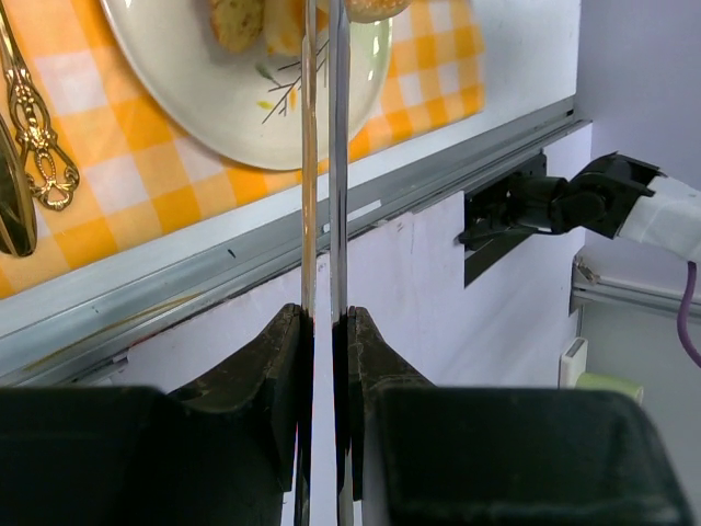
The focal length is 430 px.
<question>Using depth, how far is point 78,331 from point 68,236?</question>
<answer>0.057 m</answer>
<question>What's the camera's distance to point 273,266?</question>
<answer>0.326 m</answer>
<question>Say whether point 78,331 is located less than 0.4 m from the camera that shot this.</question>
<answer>Yes</answer>
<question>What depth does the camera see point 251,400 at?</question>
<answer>0.067 m</answer>
